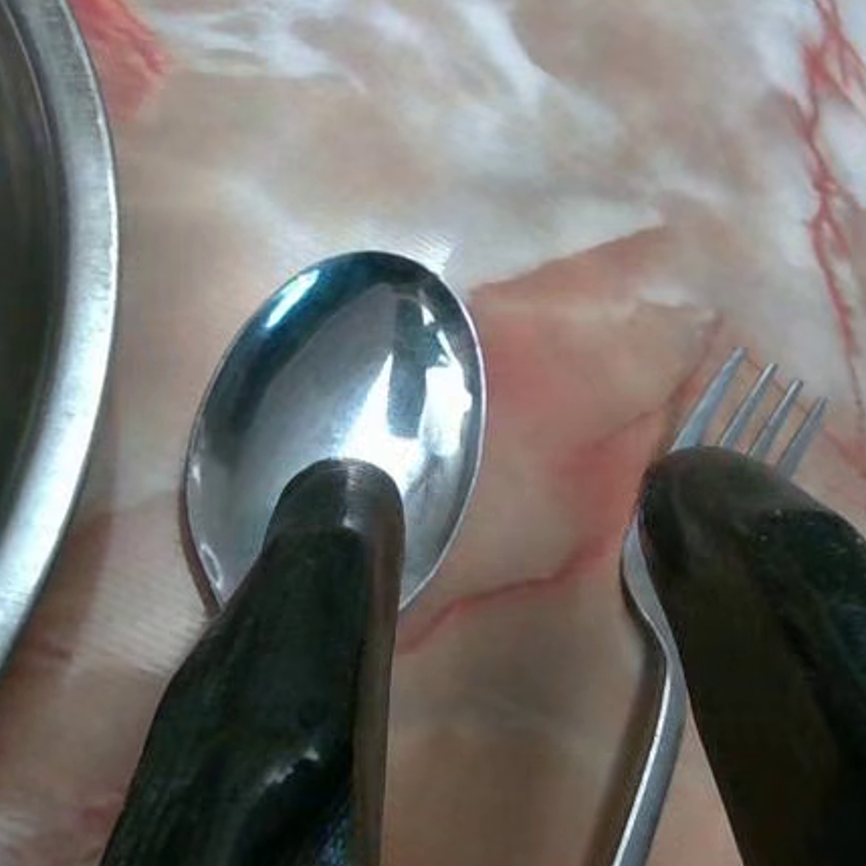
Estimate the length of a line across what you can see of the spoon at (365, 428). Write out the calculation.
Real size ≈ 5.0 cm
Opposite edges: (192, 428), (483, 428)
Size in pixels = 483 - 192 = 291 px
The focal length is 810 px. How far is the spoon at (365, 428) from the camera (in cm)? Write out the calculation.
Depth = focal length * real size / size in pixels = 810 * 5.0 / 291 = 13.9 cm
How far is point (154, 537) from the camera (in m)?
0.11
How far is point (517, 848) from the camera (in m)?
0.12
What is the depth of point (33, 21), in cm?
9.8
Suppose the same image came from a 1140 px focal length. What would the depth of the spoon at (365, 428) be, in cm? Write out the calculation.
Depth = focal length * real size / size in pixels = 1140 * 5.0 / 291 = 19.6 cm
